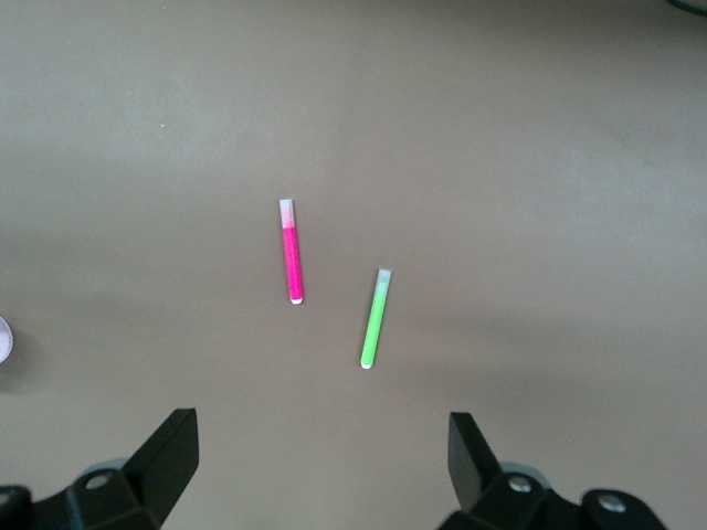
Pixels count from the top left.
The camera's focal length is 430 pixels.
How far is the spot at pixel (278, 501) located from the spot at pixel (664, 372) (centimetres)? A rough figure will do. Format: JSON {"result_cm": 56}
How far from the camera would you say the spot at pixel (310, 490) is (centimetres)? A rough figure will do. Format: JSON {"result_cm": 60}
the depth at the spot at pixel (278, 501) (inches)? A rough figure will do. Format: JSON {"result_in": 24}
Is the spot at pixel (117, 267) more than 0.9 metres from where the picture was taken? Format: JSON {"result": false}
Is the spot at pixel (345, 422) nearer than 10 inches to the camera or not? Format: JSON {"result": false}
